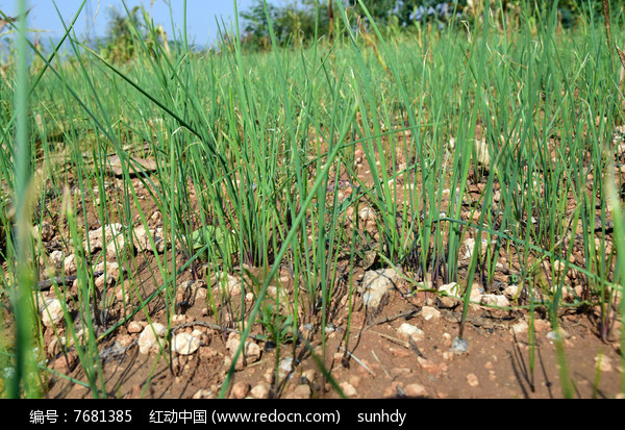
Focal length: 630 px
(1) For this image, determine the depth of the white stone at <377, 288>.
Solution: About 27.2 inches from the camera.
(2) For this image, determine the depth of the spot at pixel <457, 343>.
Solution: About 24.5 inches from the camera.
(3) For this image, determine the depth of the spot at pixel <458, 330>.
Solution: About 25.3 inches from the camera.
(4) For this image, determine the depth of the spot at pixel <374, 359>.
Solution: About 24.2 inches from the camera.
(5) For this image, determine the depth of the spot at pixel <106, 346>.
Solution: About 25.8 inches from the camera.
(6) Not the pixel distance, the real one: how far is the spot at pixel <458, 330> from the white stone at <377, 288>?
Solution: Looks like 3.9 inches.
